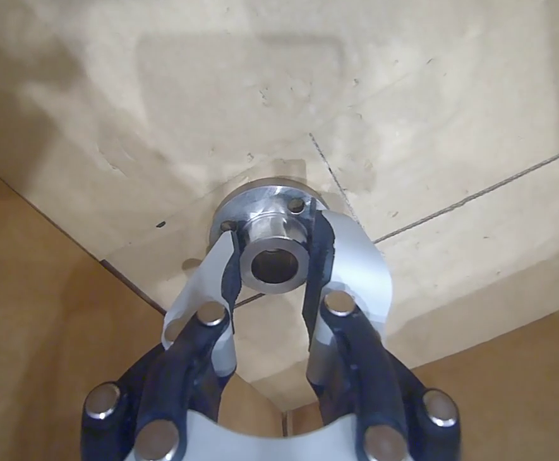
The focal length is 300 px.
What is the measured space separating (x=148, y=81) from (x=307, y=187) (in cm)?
6.7

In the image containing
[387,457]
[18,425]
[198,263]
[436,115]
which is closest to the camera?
[387,457]

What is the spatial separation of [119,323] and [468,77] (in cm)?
17.1

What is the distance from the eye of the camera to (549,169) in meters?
0.122

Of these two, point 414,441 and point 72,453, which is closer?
point 414,441

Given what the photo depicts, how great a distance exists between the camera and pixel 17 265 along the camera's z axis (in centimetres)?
10.7

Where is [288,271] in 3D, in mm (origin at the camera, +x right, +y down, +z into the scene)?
(3, 17, 124)

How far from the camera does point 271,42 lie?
0.312ft

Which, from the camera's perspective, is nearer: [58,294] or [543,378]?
[58,294]

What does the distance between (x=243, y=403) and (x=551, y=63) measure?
22.7cm

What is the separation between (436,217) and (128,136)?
13.0 cm

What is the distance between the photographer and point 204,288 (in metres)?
0.098

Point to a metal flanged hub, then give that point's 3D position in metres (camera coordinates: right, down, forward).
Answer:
[261, 196], at (-0.008, -0.013, 0.121)

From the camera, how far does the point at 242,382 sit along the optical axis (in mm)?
199

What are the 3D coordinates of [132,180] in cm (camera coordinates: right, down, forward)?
(-5.8, -1.9, 11.8)

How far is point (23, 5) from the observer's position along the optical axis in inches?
3.32

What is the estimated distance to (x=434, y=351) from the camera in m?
0.188

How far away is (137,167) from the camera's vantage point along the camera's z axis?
11.5 centimetres
